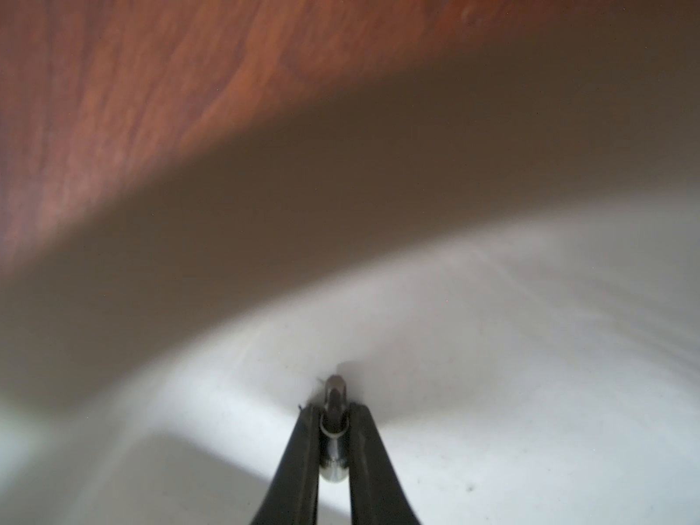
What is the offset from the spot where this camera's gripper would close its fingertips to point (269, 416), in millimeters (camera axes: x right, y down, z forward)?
(-22, -2, 0)

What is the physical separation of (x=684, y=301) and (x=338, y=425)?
0.358 feet

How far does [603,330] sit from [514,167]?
0.189 feet

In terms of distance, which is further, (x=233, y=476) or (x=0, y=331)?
(x=233, y=476)

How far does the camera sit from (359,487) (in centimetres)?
6.7

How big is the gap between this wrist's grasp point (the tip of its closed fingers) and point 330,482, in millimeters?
29

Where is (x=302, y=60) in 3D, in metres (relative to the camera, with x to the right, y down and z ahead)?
(-0.010, -0.041, 0.063)

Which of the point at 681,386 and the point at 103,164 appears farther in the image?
the point at 681,386

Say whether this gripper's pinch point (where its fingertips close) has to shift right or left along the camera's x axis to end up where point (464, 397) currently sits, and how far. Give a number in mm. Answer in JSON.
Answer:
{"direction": "right", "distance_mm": 42}

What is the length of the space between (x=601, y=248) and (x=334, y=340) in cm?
7.8

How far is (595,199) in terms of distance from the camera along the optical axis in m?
0.080

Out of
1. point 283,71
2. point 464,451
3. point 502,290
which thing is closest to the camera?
point 283,71

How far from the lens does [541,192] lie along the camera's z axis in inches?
3.08

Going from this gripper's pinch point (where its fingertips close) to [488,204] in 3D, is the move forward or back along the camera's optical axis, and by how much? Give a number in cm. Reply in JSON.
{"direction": "back", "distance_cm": 1.8}

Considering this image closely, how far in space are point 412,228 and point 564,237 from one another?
0.042 meters

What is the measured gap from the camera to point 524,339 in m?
0.093

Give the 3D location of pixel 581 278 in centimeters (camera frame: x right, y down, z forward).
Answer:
(6.5, 0.4, 8.6)

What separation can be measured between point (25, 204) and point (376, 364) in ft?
0.324

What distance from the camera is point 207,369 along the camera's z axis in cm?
8.6

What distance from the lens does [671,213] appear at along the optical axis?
8.3 cm

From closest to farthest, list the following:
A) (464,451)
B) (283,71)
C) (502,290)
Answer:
(283,71), (502,290), (464,451)

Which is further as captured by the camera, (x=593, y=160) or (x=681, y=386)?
(x=681, y=386)

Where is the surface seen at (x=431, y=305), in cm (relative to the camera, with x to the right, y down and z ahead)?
(2.3, 1.1, 8.6)

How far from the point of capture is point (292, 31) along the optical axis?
0.060 m

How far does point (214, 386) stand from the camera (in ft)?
0.290

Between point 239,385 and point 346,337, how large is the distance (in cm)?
3.6

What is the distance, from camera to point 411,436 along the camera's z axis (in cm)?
10.5
